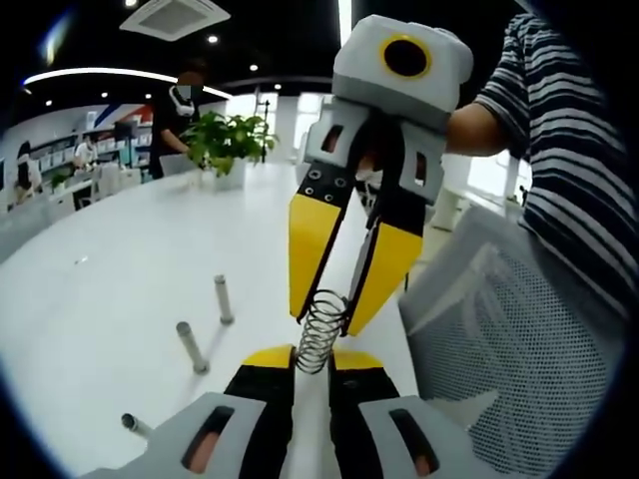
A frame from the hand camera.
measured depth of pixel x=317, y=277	80 millimetres
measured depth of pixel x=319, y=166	94 millimetres
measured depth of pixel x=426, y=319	234 millimetres
